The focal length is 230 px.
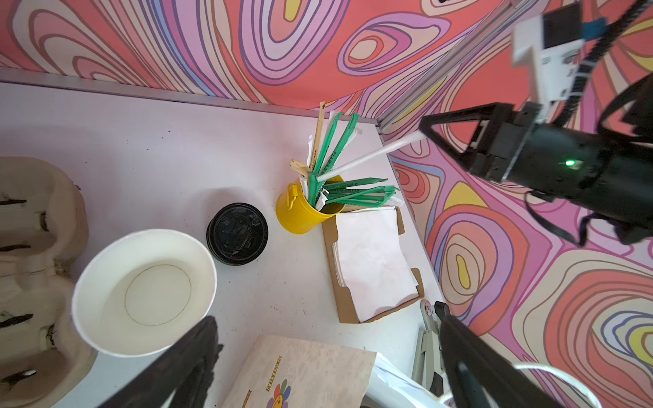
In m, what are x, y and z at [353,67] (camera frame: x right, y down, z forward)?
(0.065, -0.311, 0.566)

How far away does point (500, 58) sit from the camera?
21.52 inches

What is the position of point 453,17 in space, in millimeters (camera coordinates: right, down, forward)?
(287, -394, 522)

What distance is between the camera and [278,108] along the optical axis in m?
0.569

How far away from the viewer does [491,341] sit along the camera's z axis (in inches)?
24.96

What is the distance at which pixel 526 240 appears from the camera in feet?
1.783

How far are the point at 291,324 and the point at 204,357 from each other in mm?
344

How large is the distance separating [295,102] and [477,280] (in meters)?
0.677

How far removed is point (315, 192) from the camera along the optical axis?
334 mm

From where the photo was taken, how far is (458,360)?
83mm

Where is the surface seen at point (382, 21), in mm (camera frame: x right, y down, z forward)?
(115, -352, 480)

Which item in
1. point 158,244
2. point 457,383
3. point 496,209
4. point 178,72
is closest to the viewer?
point 457,383

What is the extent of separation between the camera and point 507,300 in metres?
0.588

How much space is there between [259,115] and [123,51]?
0.232 meters

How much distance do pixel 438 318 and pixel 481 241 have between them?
0.232 m

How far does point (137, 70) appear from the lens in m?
0.387

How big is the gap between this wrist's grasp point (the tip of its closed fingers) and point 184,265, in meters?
0.226

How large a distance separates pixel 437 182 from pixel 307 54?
49.8 cm

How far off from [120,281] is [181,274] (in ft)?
0.190

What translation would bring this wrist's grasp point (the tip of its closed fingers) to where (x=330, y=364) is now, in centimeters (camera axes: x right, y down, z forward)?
(0.2, 7.9, 9.8)

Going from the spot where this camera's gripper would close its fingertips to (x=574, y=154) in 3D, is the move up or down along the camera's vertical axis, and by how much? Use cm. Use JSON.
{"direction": "up", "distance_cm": 8.7}

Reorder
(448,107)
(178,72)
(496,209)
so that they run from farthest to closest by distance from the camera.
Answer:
(448,107)
(496,209)
(178,72)

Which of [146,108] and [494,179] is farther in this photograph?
[146,108]

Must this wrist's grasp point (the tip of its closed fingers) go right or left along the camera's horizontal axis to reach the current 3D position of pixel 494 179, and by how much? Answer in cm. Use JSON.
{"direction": "right", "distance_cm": 15.6}

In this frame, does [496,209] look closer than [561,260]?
No

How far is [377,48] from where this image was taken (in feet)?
1.769

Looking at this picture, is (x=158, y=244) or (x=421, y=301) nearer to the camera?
(x=158, y=244)
